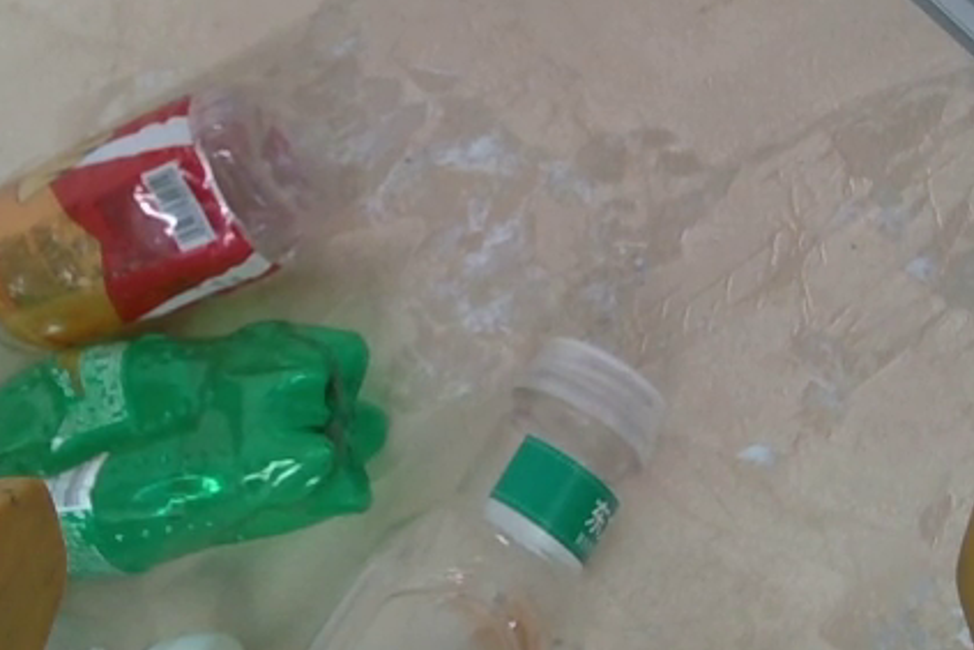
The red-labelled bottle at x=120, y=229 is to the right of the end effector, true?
No.
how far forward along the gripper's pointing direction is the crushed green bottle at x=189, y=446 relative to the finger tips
About 4.6 in along the axis.
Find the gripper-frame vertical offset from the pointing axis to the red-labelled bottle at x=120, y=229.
The gripper's vertical error to the red-labelled bottle at x=120, y=229, expressed in its own frame, is 2.0 in down.
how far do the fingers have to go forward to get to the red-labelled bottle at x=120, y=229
It's 6.2 in.
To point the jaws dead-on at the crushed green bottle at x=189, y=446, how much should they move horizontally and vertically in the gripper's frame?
Move 3.4 in to the left and 3.8 in down.
